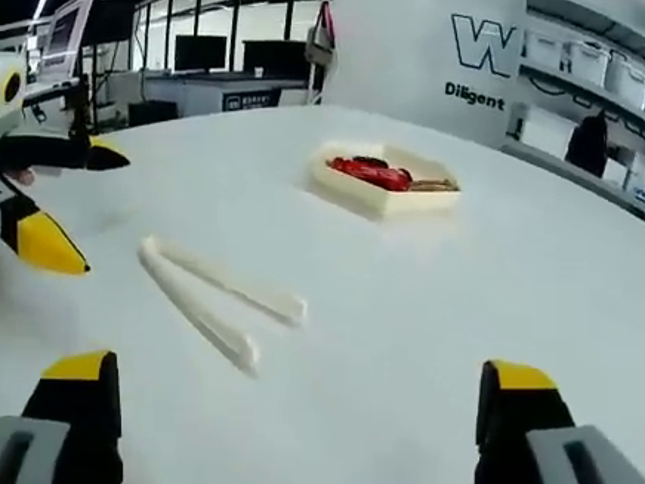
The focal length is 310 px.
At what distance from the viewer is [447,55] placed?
213.7 centimetres

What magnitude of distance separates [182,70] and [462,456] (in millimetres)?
2883

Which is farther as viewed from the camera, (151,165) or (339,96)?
(339,96)

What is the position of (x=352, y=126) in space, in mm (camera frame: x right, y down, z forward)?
(86, -308, 796)

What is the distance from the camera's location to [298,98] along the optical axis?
2.488 m

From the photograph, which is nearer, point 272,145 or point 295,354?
point 295,354

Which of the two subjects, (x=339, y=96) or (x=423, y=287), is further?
(x=339, y=96)

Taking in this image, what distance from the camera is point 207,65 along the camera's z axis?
2.321 meters

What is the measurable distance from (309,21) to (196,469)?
388.3 centimetres

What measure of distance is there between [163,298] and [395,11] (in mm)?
2895

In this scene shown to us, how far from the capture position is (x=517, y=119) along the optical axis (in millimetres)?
1914

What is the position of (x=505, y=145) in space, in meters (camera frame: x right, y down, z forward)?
(1.269, -0.627, 1.804)

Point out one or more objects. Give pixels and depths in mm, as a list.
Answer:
- tray (383, 176): 370 mm

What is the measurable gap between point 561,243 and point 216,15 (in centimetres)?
471.4

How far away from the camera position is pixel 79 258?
134 millimetres

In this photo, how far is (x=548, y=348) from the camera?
0.191 m

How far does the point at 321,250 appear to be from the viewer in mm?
273

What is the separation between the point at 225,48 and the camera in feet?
7.729
